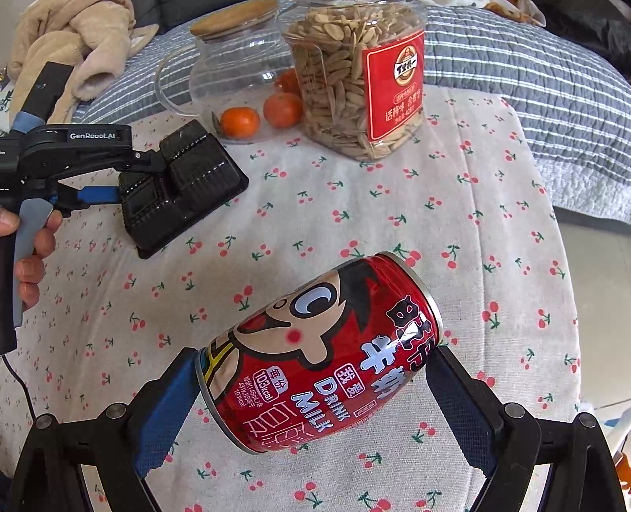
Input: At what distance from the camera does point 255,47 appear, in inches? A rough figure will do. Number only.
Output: 7
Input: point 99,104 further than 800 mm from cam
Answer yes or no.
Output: no
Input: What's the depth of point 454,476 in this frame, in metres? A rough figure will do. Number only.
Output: 0.11
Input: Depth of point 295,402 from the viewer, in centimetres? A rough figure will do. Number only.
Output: 8
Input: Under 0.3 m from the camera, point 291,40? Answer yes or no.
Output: yes
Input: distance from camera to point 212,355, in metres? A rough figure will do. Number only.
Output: 0.09
